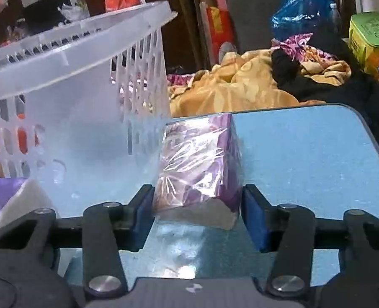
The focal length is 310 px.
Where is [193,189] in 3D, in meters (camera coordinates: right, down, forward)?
(0.002, 0.016, 0.138)

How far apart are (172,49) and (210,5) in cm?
51.6

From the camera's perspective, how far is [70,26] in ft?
1.023

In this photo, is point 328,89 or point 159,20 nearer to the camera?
point 159,20

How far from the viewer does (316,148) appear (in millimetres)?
247

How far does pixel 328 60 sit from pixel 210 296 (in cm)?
110.4

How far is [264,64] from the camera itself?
1077 millimetres

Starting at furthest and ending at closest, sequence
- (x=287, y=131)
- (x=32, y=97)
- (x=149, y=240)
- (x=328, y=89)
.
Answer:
(x=328, y=89) > (x=287, y=131) > (x=149, y=240) > (x=32, y=97)

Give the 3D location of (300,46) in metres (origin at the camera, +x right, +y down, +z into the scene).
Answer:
(0.440, -0.420, 1.131)

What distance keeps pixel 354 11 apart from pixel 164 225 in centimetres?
153.1

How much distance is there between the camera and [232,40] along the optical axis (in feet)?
8.105

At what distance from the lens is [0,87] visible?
0.149 meters

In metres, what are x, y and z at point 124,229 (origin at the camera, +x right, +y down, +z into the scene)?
(-0.022, 0.026, 0.104)

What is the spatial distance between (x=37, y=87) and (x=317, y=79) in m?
0.968

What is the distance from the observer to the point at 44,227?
3.48 inches

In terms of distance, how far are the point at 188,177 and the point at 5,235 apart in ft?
0.279

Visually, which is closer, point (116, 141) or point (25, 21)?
point (116, 141)

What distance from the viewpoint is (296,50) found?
1.140 meters

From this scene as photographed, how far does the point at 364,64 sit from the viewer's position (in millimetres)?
908

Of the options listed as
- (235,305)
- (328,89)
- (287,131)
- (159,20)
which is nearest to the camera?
(235,305)

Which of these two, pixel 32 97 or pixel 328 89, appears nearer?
pixel 32 97

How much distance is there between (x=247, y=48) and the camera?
8.365 ft

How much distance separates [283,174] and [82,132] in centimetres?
14.7
